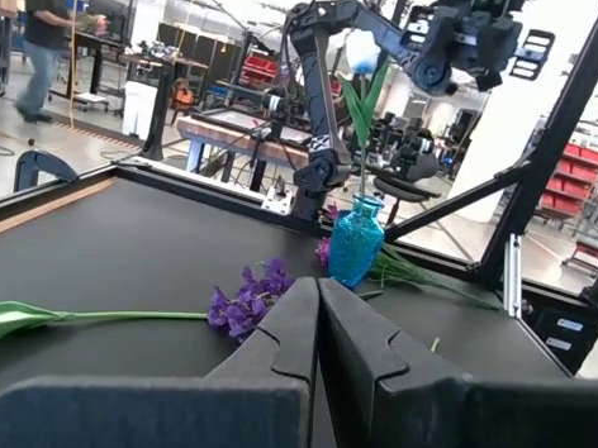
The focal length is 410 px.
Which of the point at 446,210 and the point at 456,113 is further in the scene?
the point at 456,113

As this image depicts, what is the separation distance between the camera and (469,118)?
4.42m

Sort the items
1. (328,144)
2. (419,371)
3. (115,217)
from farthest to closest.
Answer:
(328,144) → (115,217) → (419,371)

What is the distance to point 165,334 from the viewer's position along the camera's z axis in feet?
1.22

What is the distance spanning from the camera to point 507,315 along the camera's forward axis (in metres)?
0.66

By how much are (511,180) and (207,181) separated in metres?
0.57

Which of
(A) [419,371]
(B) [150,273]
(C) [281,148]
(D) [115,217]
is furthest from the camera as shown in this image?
(C) [281,148]

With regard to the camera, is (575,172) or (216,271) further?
(575,172)

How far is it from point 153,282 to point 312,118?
413 mm

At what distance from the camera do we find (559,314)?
2.481 feet

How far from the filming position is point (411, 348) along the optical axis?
0.07 m

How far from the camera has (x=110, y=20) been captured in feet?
14.10

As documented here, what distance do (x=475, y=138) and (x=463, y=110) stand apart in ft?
1.09

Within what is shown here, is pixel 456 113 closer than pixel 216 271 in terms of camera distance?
No

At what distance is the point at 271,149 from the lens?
1736 millimetres

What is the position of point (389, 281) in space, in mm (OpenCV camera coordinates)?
(142, 91, 653)

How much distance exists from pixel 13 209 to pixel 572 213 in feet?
17.62

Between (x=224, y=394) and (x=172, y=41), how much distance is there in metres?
4.86

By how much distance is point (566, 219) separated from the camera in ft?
15.48

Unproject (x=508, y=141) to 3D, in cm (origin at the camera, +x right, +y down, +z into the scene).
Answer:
(213.5, -84.6, 426.7)

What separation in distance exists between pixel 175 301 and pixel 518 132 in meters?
4.59

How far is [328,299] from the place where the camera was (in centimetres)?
9.0

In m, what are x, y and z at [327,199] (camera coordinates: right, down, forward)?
(0.052, -0.046, 0.768)
